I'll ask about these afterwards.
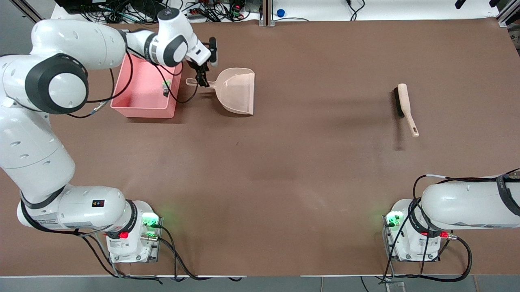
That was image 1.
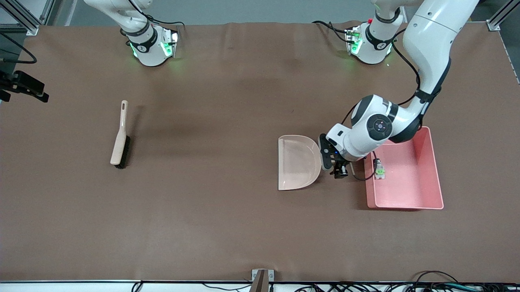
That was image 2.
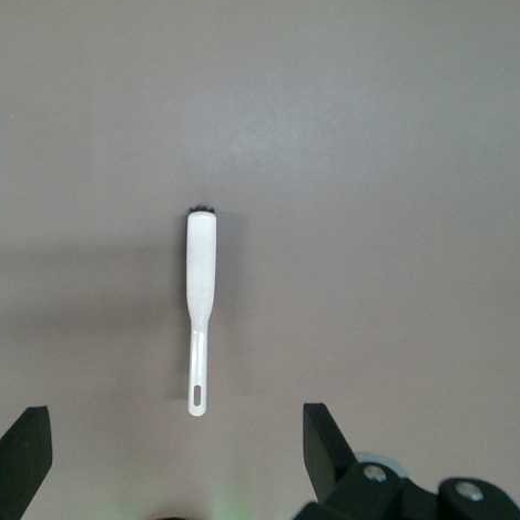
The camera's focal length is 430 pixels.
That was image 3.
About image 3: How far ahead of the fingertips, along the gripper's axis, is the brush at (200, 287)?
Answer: The brush at (200, 287) is 42 centimeters ahead.
